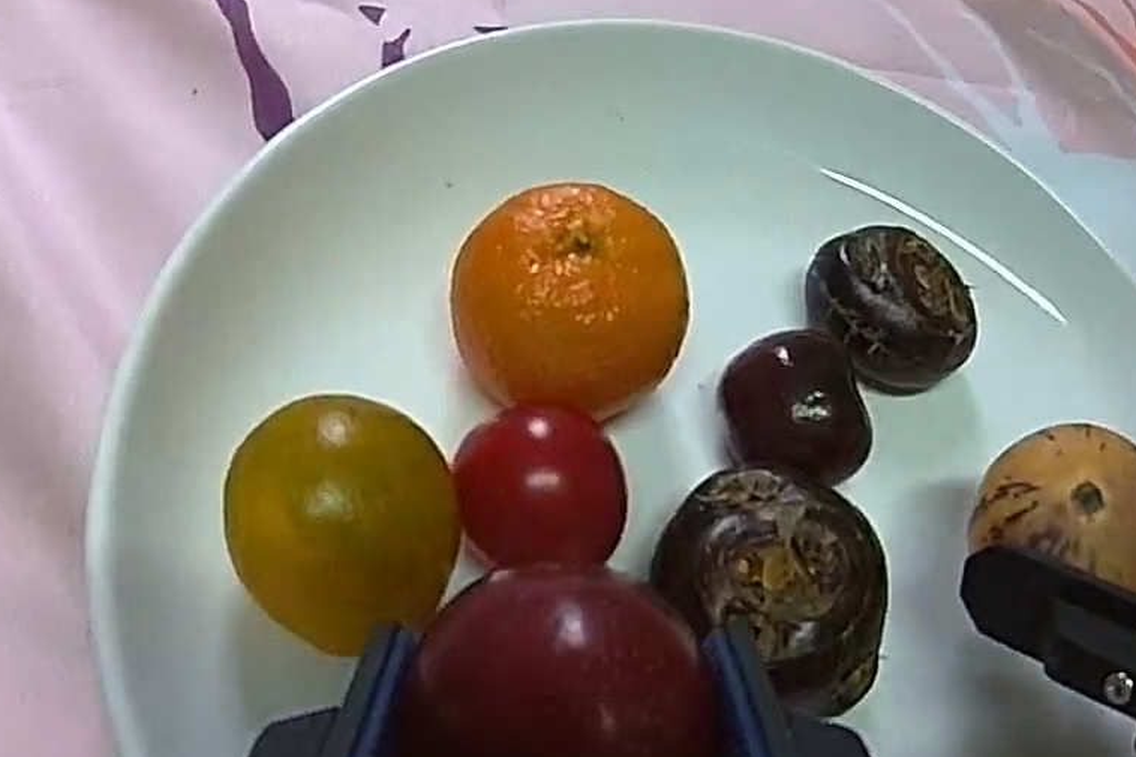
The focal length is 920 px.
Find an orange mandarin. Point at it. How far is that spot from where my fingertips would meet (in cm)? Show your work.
Where the fingertips would meet: at (553, 649), depth: about 13.1 cm
Orange mandarin: at (567, 299), depth: about 16.2 cm
Forward = object depth - fingertip depth = 16.2 - 13.1 = 3.1 cm
Right of the fingertips: about 0.2 cm
Down from the fingertips: about -5.4 cm
Straight-line distance = sqrt(forward^2 + right^2 + down^2) = sqrt(3.1^2 + 0.2^2 + (-5.4)^2) = 6.2 cm
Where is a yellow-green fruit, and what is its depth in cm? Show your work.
Location: (337, 520)
Opposite edges: (231, 565), (451, 475)
Span in the image = sqrt((451 - 231)^2 + (565 - 475)^2) = 238 px
True span: about 3.8 cm
Depth = focal length * true span / span in the image = 920 * 3.8 / 238 = 14.7 cm
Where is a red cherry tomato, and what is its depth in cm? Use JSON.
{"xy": [537, 484], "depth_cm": 15.2}
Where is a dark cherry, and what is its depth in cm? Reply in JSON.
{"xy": [796, 402], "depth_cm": 17.6}
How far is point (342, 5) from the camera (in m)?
0.248
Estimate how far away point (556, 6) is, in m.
0.270
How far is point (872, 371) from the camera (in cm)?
20.1
